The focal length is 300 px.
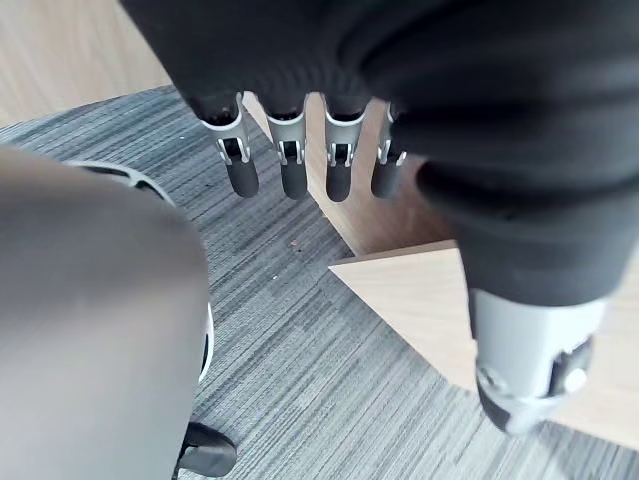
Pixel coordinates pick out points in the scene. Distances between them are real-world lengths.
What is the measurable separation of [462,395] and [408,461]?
0.217 meters

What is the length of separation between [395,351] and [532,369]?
0.708 m

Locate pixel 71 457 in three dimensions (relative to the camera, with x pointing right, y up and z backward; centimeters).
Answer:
(-8.9, -7.2, -10.3)

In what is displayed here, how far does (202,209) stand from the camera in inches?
22.79

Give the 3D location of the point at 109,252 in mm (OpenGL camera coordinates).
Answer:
(-88, -2, -122)

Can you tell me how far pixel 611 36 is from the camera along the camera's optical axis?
0.116 feet

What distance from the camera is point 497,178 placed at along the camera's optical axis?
0.160ft

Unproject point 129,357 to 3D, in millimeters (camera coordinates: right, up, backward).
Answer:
(-83, -45, -126)

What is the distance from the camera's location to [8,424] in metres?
0.086

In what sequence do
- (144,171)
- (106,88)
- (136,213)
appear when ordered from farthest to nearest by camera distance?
(144,171) → (106,88) → (136,213)

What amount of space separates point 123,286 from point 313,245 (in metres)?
0.543

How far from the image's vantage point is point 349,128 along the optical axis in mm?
133

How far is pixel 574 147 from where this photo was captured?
0.041 m

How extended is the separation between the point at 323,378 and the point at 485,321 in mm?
634

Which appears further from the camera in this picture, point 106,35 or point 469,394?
point 469,394

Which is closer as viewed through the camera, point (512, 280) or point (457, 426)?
point (512, 280)

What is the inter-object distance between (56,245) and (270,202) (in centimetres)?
54.2

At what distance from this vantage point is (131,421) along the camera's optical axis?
5.07 inches

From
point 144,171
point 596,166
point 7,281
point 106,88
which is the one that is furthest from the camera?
point 144,171

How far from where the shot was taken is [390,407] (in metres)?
0.698

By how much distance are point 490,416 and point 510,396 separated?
1.5 cm

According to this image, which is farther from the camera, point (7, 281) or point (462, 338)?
point (462, 338)

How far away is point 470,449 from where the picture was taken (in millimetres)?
779
